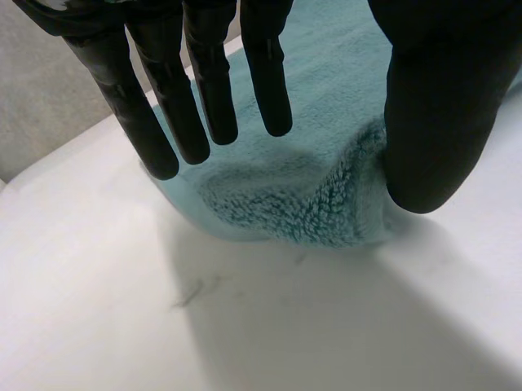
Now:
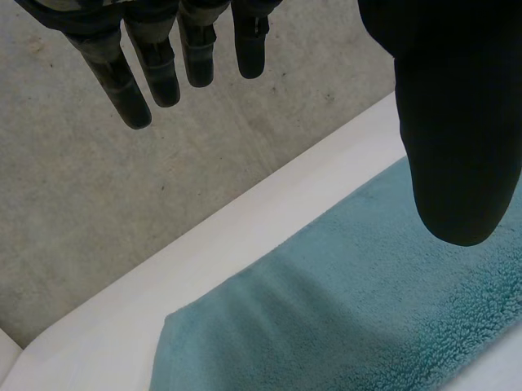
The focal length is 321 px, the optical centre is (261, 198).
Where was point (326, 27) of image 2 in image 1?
out of view
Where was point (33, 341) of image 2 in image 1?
[15, 177]
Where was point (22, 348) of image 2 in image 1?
[6, 182]
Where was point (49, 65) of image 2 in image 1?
out of view
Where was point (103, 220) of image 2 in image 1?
[72, 60]
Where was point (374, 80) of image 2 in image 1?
out of view
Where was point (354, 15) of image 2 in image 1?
out of view
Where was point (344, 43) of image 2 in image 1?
out of view
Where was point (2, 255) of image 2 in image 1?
out of view
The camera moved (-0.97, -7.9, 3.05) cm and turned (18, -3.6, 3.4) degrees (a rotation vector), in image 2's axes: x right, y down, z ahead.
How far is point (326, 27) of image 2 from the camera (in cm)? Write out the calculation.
Match in image 1: out of view, so can't triangulate
Depth by eye ≈ 71.6 cm
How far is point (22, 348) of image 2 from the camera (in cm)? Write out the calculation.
Match in image 1: (6, 182)
Lens distortion: small
With the camera's turn undone = (6, 182) rotated by (-18, 3.6, -3.4) degrees = (30, 298)
Disparity in y = 298 − 348 = -50 px
Pixels from centre = 298 − 198 = 100 px
Depth = (focal length × move down − pixels from centre × move ahead) ÷ disparity = (321 × (-7.9) − 100 × 3.05) ÷ (-50) = (-2535.9 − 305) ÷ (-50) = -2840.9 ÷ (-50) = 56.8 cm
